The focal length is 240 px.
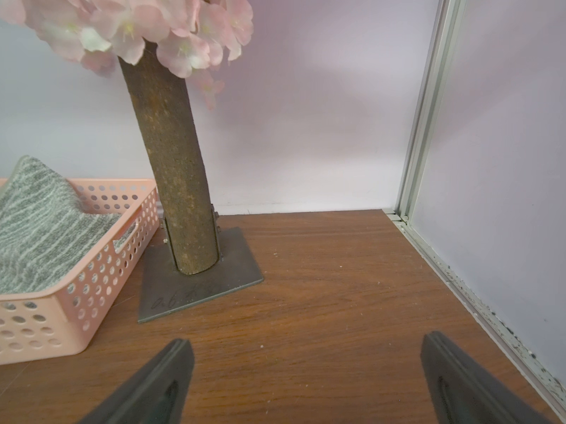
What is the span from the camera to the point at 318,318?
28.0cm

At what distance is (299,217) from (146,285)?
0.29m

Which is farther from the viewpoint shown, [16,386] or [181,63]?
[16,386]

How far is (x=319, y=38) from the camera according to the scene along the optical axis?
1.315 feet

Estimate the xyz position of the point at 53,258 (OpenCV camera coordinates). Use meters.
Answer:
(-0.291, 0.056, 0.318)

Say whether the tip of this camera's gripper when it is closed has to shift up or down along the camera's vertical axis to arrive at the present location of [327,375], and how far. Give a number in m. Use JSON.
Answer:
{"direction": "down", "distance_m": 0.096}

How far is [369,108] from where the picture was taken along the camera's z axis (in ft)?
1.48

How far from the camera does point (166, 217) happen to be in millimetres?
293

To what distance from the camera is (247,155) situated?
47.2cm

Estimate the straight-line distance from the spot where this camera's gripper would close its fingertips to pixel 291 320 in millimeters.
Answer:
197

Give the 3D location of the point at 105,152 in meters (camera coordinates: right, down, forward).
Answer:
(-0.319, -0.099, 0.448)

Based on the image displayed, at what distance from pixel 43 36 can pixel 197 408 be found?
0.29 m

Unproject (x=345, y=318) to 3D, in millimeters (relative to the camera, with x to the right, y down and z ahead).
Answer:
(75, 119, 279)

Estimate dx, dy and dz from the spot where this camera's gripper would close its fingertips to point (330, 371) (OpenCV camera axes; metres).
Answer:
(0.040, 0.094, 0.133)

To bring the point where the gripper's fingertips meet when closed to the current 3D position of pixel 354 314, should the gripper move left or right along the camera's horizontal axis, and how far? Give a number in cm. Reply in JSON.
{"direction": "right", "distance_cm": 8.2}

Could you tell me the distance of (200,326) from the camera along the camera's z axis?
0.915 feet

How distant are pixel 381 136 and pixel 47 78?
1.879ft

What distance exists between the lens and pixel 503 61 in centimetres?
30.9

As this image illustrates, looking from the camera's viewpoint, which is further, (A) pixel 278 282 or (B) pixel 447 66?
(B) pixel 447 66

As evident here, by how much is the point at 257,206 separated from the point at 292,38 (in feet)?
0.98

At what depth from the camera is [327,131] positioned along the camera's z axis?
46.3cm

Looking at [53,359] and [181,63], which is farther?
[53,359]

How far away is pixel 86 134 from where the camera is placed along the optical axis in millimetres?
432

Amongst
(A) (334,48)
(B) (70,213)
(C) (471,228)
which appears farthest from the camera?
(A) (334,48)

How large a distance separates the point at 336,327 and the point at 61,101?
52.7 cm

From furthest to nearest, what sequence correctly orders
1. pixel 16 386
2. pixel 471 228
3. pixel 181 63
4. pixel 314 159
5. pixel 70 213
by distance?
pixel 314 159 > pixel 471 228 > pixel 70 213 > pixel 16 386 > pixel 181 63

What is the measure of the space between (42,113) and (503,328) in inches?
30.37
